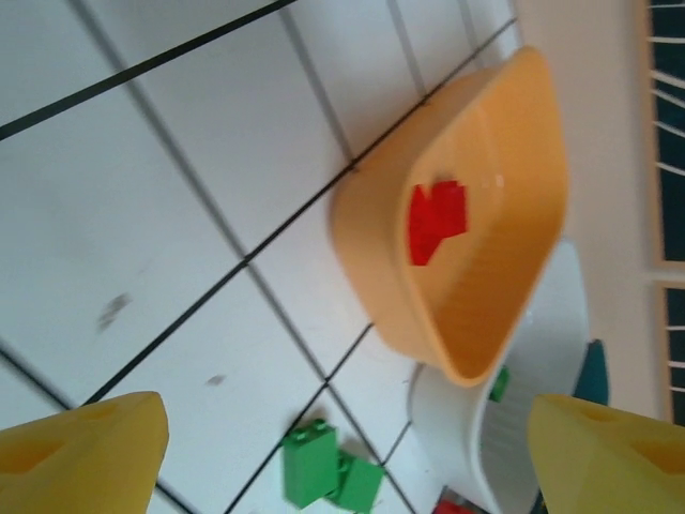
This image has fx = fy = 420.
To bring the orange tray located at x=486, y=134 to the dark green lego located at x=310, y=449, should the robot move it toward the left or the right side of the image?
left
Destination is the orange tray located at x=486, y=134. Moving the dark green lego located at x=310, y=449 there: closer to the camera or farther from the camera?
farther
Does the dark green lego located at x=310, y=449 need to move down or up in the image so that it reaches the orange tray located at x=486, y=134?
up
